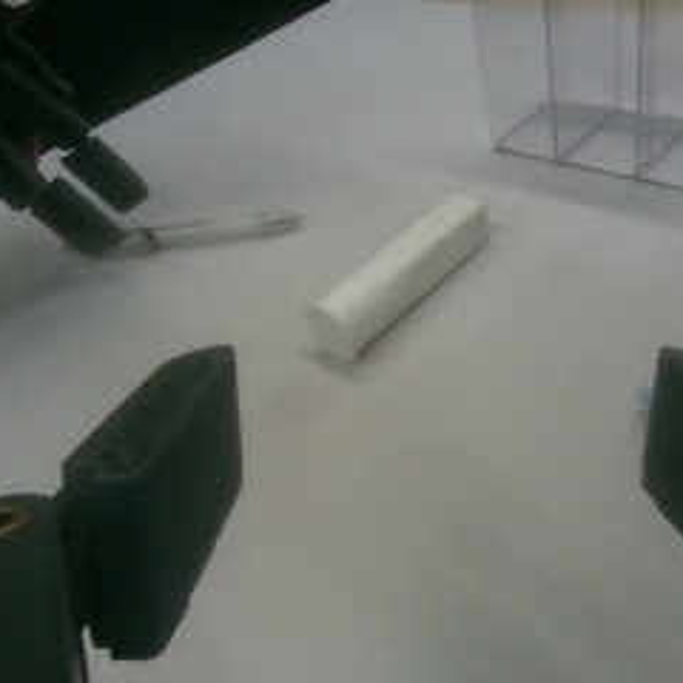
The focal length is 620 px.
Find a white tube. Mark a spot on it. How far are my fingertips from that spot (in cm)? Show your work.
Where the fingertips would meet: pixel (435, 377), depth ≈ 11.2 cm
White tube: pixel (442, 237), depth ≈ 25.1 cm
Ahead = object depth − fingertip depth = 25.1 − 11.2 = 13.9 cm
Right of the fingertips ≈ 1.4 cm
Down from the fingertips ≈ -4.9 cm
Distance = √(ahead² + right² + down²) = √(13.9² + 1.4² + (-4.9)²) = 14.8 cm
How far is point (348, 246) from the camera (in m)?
0.30
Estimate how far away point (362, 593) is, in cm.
17.2
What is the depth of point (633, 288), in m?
0.23
